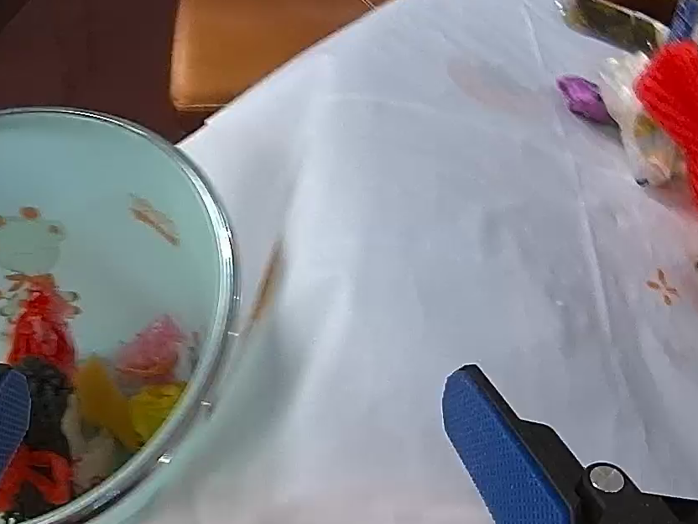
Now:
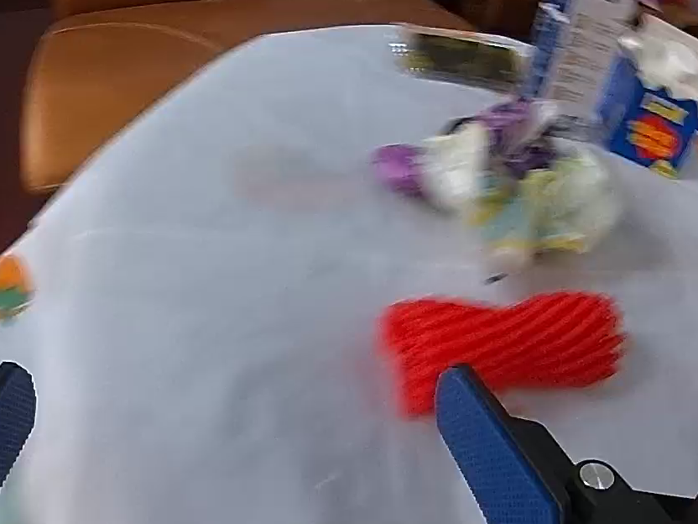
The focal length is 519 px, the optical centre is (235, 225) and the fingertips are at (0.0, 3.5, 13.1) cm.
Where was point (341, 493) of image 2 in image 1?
[568, 315]
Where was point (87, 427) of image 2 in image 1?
[361, 237]
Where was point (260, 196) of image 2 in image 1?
[473, 94]
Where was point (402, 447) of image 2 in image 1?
[607, 292]
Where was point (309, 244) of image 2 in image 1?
[516, 135]
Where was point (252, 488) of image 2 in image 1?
[505, 298]
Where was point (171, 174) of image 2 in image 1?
[400, 64]
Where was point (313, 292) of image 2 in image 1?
[526, 168]
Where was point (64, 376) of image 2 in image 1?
[333, 197]
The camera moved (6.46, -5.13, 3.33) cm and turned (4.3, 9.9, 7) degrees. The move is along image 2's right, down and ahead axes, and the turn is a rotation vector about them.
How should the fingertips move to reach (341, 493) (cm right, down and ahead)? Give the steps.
Match in image 1: (568, 315)
Lens distortion: too large to triangulate
Depth: about 14.6 cm
Right of the camera: about 3.3 cm
Down from the camera: about 8.4 cm
From the fingertips = (right, down, depth) - fingertips = (3.3, 8.4, 14.6) - (0.0, 3.5, 13.1) = (3.3, 4.9, 1.5) cm
Between the fingers? no
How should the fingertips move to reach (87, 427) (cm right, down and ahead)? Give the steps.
Match in image 1: (361, 237)
Lens distortion: too large to triangulate
Depth: about 15.7 cm
Right of the camera: about -4.9 cm
Down from the camera: about 6.6 cm
From the fingertips = (right, down, depth) - fingertips = (-4.9, 6.6, 15.7) - (0.0, 3.5, 13.1) = (-4.9, 3.1, 2.6) cm
Between the fingers? no
